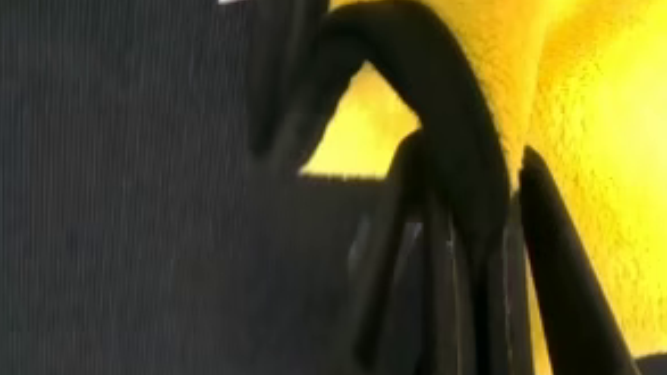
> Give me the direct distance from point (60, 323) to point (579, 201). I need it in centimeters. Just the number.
14.2
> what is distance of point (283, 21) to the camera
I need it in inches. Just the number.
7.2
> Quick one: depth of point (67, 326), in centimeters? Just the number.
20.1
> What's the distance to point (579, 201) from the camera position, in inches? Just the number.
7.5
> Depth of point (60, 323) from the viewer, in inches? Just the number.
7.9
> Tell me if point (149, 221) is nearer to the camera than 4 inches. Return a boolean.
False
